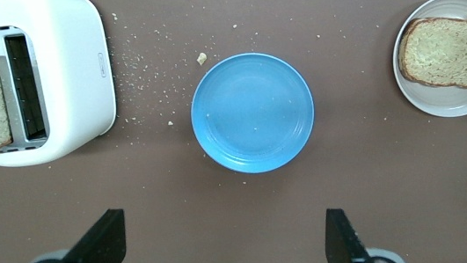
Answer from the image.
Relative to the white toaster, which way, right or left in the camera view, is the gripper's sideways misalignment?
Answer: Right
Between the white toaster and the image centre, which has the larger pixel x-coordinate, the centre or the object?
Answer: The centre
